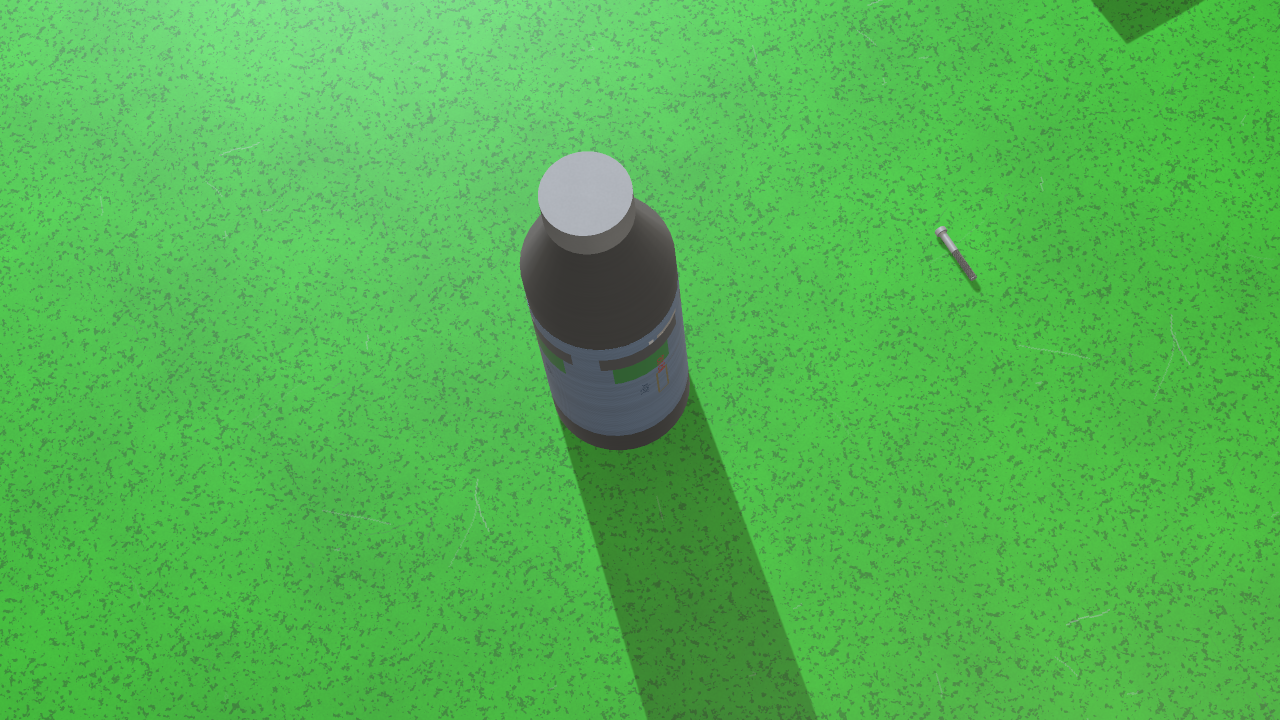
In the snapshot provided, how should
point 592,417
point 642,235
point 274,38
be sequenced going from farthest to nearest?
point 274,38
point 592,417
point 642,235

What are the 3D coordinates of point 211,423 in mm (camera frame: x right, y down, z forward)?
(-163, 24, 847)

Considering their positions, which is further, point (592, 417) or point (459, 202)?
point (459, 202)

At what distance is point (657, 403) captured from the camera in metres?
0.80

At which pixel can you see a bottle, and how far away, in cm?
[605, 305], 72.6 cm

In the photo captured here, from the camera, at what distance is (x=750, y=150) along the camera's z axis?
2.885ft

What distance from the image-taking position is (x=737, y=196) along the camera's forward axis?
34.32 inches

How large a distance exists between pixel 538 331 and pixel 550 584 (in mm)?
104

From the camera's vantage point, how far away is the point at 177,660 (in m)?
0.81

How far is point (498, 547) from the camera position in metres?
0.82

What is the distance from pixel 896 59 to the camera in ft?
2.92

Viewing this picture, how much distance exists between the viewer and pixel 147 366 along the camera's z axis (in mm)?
859

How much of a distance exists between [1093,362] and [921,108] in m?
0.13

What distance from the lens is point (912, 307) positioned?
33.38 inches

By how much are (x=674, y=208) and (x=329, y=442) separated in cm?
16.2

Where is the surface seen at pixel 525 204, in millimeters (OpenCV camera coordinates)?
(-45, -61, 876)

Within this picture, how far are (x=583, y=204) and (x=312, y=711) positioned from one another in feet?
0.74

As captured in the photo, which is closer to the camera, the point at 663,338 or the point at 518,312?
the point at 663,338
